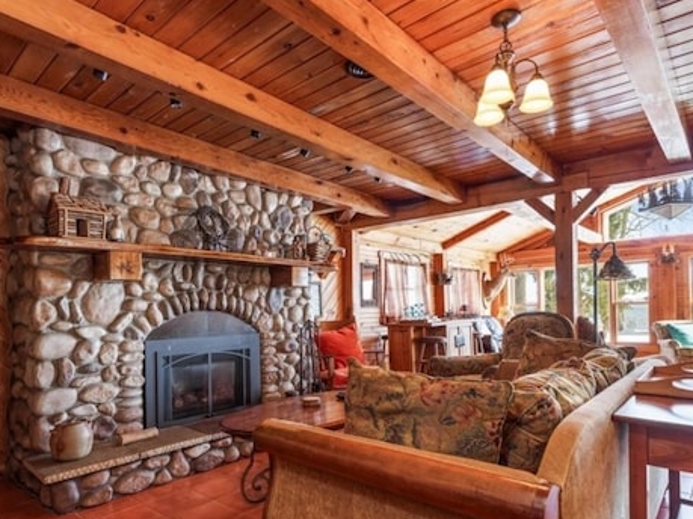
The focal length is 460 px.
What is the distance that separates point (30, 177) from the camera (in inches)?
117

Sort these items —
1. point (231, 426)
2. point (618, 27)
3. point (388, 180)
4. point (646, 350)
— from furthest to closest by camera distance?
1. point (646, 350)
2. point (388, 180)
3. point (231, 426)
4. point (618, 27)

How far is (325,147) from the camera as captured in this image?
3274mm

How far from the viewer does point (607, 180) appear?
4.12 metres

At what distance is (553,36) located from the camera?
7.46 ft

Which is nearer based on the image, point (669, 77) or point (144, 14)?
point (144, 14)

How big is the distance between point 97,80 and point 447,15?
196 centimetres

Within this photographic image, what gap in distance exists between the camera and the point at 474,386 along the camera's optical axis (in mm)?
1532

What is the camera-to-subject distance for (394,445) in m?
1.52

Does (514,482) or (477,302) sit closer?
(514,482)

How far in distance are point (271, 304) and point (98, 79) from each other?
2.42 m

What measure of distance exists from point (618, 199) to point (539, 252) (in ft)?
5.35

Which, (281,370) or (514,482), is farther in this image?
(281,370)

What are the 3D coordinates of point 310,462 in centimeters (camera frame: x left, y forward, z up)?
(13, 166, -74)

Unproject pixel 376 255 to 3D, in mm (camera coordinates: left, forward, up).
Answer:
(-427, 6721, 49)

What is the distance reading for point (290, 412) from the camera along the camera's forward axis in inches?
118

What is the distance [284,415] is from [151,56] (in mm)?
2146

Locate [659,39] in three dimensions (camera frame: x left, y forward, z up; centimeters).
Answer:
(-149, 231, 105)

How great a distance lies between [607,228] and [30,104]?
9200mm

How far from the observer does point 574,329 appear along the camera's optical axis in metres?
3.91

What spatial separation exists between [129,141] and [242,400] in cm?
237

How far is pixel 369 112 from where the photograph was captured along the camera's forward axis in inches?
124

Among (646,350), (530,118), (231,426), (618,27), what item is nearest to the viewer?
(618,27)
